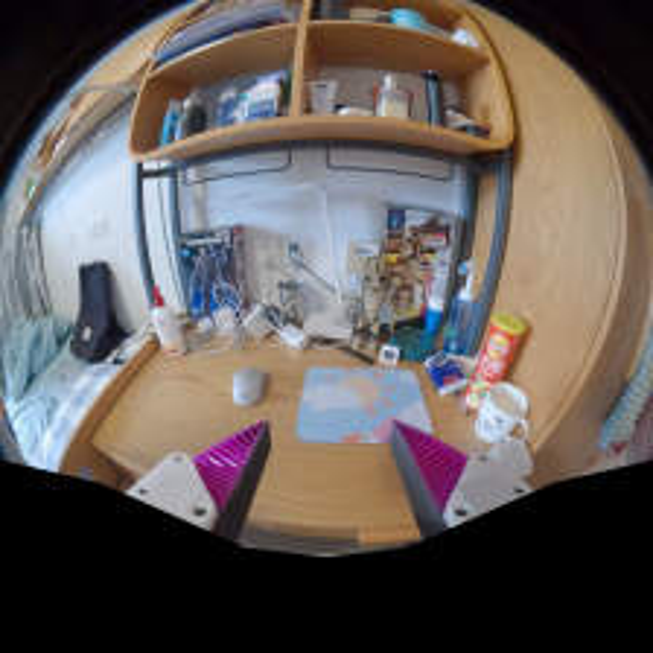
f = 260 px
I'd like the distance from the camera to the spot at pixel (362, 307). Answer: roughly 69.9 cm
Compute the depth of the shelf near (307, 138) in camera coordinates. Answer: roughly 45.1 cm
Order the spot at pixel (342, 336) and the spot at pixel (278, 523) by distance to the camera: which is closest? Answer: the spot at pixel (278, 523)
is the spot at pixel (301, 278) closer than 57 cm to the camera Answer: nope
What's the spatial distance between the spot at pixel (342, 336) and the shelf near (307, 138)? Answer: roughly 51.1 cm
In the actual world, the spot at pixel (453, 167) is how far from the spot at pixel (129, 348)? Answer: roughly 121.0 cm
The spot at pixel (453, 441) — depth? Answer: roughly 40.4 cm
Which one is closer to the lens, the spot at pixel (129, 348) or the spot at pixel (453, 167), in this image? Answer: the spot at pixel (453, 167)
